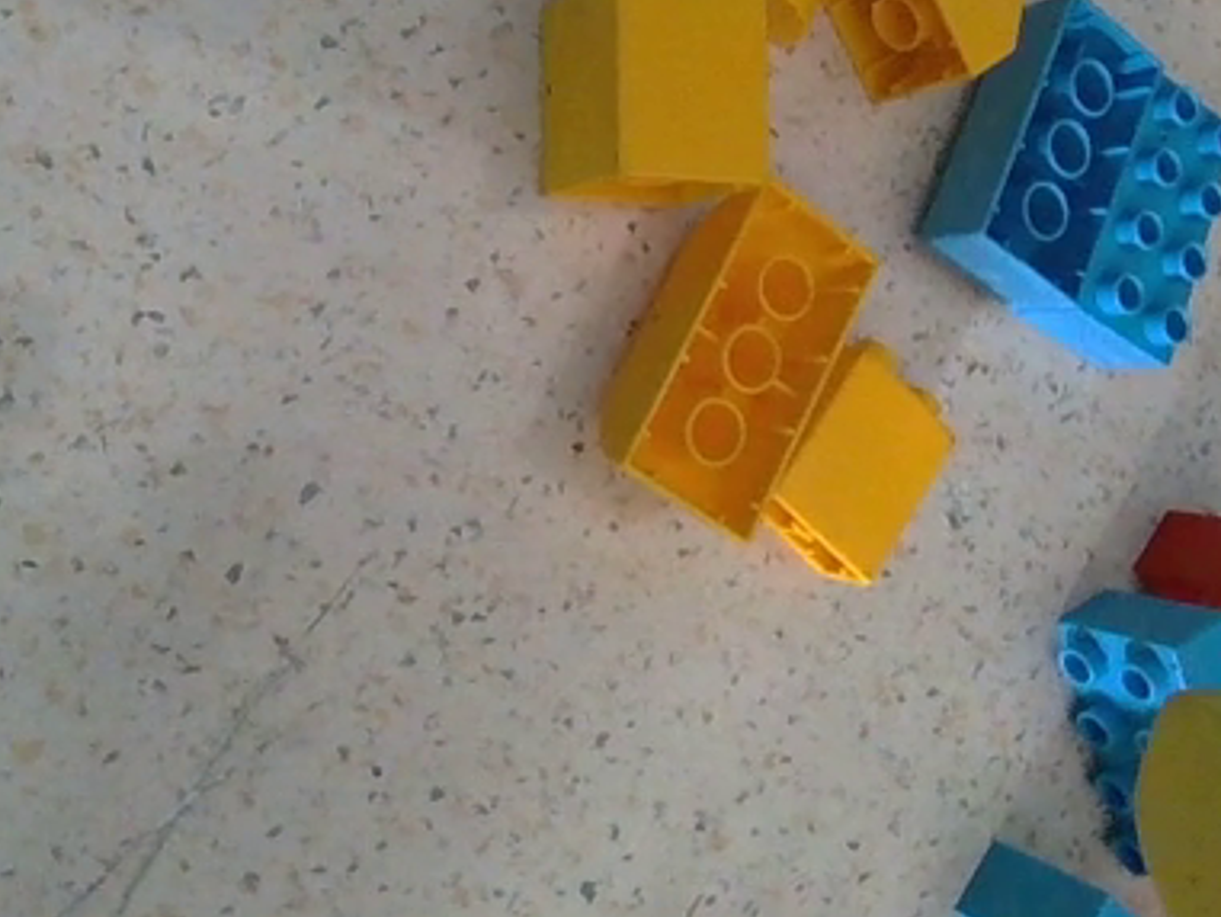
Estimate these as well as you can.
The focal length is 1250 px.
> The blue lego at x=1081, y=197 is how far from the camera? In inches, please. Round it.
11 in
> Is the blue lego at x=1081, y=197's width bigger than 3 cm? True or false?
true
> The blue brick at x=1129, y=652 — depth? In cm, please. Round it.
27 cm
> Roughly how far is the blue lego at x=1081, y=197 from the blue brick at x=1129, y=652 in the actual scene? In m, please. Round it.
0.10 m
